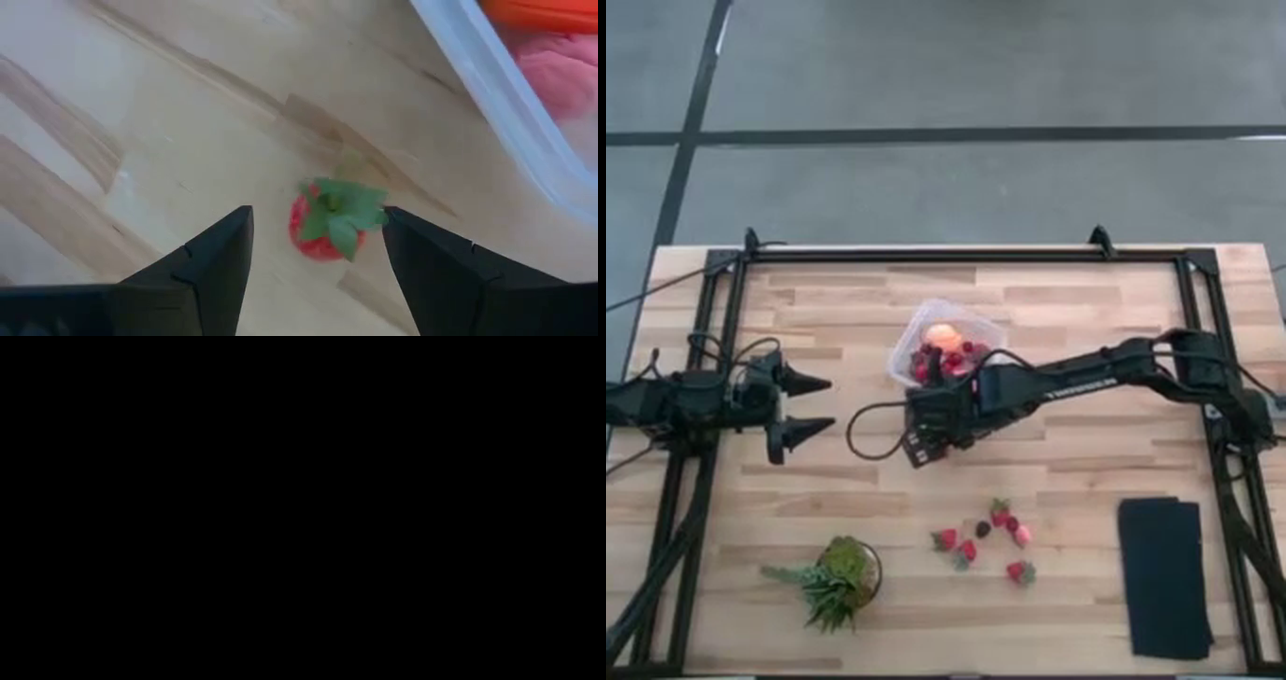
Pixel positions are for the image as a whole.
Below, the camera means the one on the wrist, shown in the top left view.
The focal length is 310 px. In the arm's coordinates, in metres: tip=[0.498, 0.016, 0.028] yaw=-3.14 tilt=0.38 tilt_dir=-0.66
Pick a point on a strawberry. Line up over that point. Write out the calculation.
Strawberry: at (329, 222)
Going straight down, the gripper lands at: (338, 205)
Gap right in the image ≈ -0.003 m
Gap up in the image ≈ -0.007 m
Image right, in the arm's axes = (cos(yaw), sin(yaw)) = (cos(-3.14), sin(-3.14)) = (-1.000, -0.002)
Image up, in the arm's axes = (-sin(yaw), cos(yaw)) = (0.002, -1.000)
Move = gap right * image right + gap up * image up = -0.003 * (-1.000, -0.002) + (-0.007) * (0.002, -1.000) = (0.003, 0.007) m
Goal = tip + move = (0.498, 0.016) + (0.003, 0.007) = (0.501, 0.023) m
Distance to move = sqrt(0.003^2 + 0.007^2) = 0.008 m
Lined up before moving (within 0.02 m)? 0.008 < 0.02, so yes
